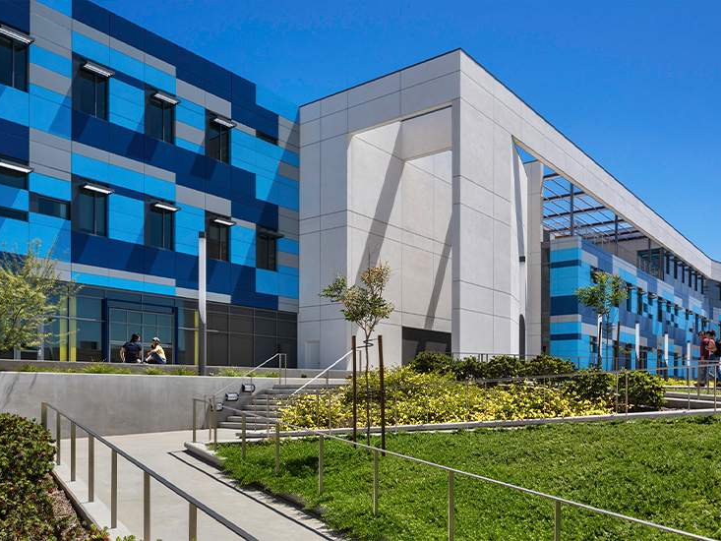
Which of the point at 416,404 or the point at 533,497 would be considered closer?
the point at 533,497

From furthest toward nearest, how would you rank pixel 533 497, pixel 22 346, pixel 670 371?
pixel 670 371, pixel 22 346, pixel 533 497

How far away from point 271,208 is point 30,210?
37.4 ft

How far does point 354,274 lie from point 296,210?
470 centimetres

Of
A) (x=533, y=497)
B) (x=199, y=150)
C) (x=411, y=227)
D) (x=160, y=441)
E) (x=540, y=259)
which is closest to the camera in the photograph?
(x=533, y=497)

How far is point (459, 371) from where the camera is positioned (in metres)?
23.8

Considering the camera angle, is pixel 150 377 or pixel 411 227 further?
pixel 411 227

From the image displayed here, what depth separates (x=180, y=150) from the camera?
2871 cm

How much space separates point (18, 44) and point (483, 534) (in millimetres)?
22833

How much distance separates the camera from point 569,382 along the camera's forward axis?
19.6 meters

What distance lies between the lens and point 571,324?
4407cm

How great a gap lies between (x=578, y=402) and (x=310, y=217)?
18.1 metres

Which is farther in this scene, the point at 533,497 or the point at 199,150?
the point at 199,150

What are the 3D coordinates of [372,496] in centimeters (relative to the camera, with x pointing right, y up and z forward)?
(17, -317, 976)

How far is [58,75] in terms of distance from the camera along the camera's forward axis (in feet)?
80.4

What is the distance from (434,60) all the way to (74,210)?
52.4ft

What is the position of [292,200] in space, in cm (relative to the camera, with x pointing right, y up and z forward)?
(-327, 339, 3356)

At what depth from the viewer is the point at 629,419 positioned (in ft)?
52.5

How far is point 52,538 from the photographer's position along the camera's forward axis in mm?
7401

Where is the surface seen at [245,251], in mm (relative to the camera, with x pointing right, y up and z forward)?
(-5129, 855, 31096)

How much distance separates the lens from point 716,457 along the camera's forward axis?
10233mm

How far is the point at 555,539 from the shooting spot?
6.45 metres

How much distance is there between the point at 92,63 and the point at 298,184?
446 inches
